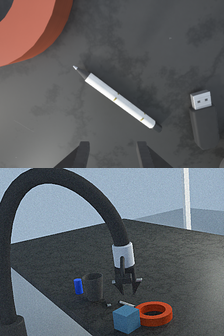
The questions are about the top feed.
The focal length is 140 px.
How far is the plug near (204, 120) to point (191, 161), in centimetres?
=> 5.1
Farther one, point (214, 154) or the pen near (119, 100)?
=> point (214, 154)
Estimate the camera's range to the plug near (204, 120). Measure in centimetres.
=> 10.5
